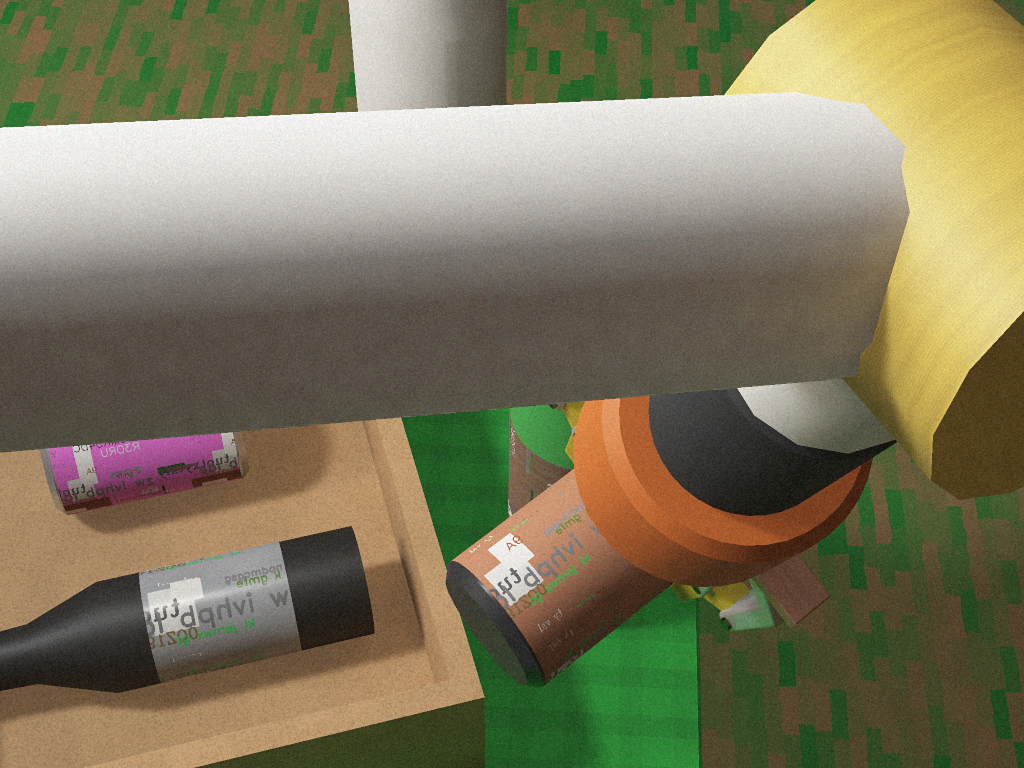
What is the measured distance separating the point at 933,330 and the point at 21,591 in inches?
28.83

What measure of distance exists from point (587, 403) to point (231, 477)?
19.34 inches

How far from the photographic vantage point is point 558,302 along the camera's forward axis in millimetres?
249

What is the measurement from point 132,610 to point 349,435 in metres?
0.198

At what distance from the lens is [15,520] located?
920mm

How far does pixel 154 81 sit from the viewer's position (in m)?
2.335

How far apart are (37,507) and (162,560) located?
0.087 meters

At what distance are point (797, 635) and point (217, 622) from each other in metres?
1.041

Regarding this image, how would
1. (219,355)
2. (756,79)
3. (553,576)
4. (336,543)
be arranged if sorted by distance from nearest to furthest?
(219,355)
(756,79)
(553,576)
(336,543)

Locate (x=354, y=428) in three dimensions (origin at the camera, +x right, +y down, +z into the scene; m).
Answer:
(-0.097, 0.027, 0.966)

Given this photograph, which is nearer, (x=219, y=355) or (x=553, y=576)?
(x=219, y=355)

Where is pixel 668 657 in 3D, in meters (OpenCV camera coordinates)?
(0.086, 0.151, 0.869)

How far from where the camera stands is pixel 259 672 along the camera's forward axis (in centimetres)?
85.7

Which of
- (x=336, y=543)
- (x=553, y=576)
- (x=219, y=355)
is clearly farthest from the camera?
(x=336, y=543)

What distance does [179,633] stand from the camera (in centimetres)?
81.3

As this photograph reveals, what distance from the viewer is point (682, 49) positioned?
2396 millimetres

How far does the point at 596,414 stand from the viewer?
433 millimetres

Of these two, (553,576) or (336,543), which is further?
(336,543)

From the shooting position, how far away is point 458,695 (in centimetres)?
76.8

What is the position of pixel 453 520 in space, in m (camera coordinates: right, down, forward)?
(-0.034, 0.080, 0.927)

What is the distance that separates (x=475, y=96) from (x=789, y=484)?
0.544m

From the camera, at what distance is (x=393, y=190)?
24.4 cm
